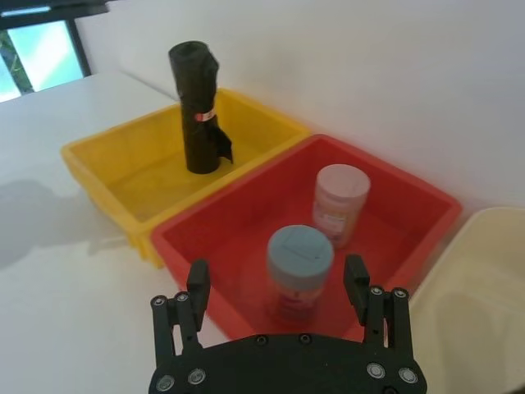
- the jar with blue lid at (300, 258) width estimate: 43 millimeters
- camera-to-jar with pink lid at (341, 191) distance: 295 millimeters
